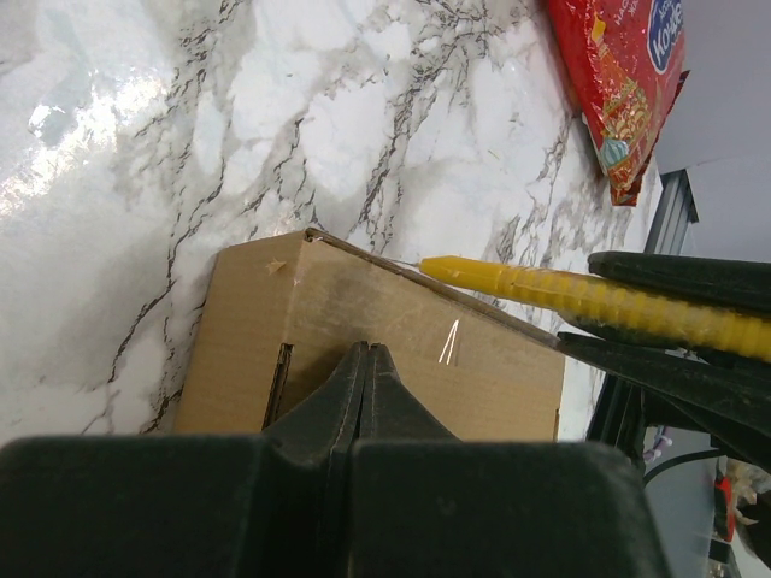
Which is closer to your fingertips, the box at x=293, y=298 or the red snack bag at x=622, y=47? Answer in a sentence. Out of the box at x=293, y=298 and the red snack bag at x=622, y=47, the TCP is closer to the box.
